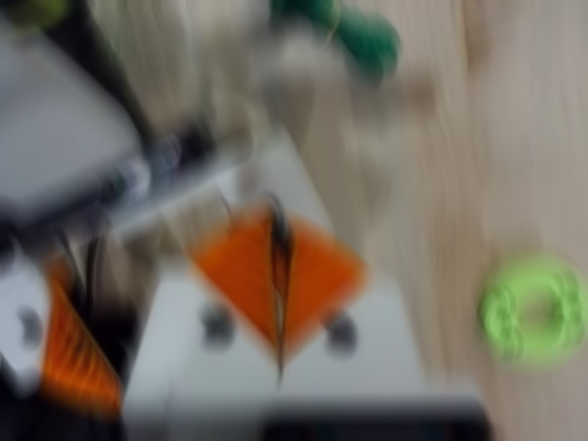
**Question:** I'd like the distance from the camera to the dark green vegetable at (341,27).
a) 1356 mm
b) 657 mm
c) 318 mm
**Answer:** c

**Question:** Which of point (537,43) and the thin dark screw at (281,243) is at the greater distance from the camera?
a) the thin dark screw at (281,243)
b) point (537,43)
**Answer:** b

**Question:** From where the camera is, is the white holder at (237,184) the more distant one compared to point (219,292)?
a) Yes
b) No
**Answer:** a

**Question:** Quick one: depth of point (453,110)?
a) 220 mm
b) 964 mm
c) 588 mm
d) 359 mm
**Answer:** d

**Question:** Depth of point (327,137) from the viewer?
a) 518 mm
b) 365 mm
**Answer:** b

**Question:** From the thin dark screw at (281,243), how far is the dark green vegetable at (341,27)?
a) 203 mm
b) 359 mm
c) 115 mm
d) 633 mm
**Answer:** a

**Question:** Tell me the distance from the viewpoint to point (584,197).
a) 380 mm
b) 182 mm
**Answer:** a

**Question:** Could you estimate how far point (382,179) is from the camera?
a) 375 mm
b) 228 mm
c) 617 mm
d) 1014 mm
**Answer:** a

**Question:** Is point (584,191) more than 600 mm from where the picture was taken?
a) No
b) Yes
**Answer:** a

